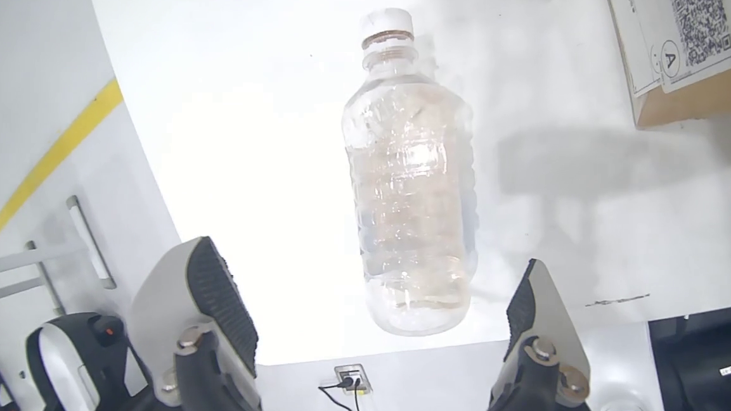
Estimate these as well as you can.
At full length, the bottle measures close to 18.0 centimetres.
